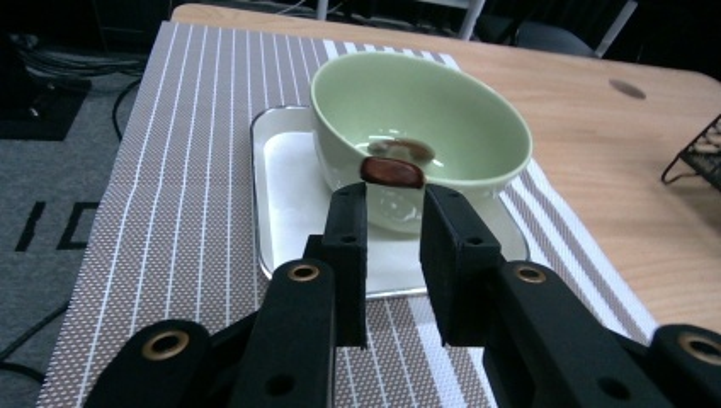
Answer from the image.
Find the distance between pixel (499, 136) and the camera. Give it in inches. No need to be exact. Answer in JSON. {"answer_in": 9}
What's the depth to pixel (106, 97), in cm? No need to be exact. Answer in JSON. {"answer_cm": 119}
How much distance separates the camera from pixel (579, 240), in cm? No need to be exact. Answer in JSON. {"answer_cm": 25}
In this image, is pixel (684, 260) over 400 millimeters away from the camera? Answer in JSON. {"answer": false}
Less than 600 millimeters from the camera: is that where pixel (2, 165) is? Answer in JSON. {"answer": false}
